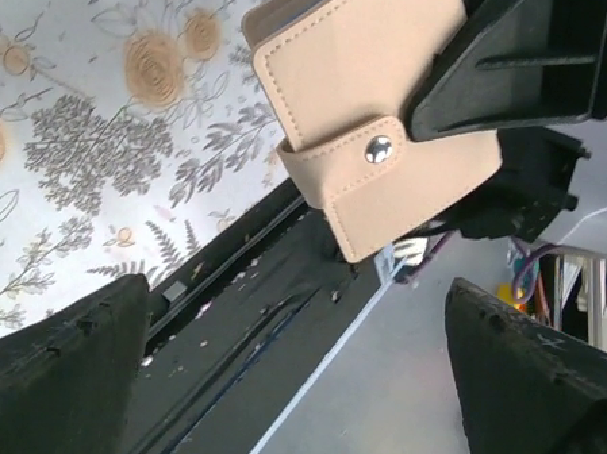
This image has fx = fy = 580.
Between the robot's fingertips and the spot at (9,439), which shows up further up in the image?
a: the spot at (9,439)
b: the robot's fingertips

b

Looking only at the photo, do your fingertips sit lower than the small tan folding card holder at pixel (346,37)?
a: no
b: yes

b

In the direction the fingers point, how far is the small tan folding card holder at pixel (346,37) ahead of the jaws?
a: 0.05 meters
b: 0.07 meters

b

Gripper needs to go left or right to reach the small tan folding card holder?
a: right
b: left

a

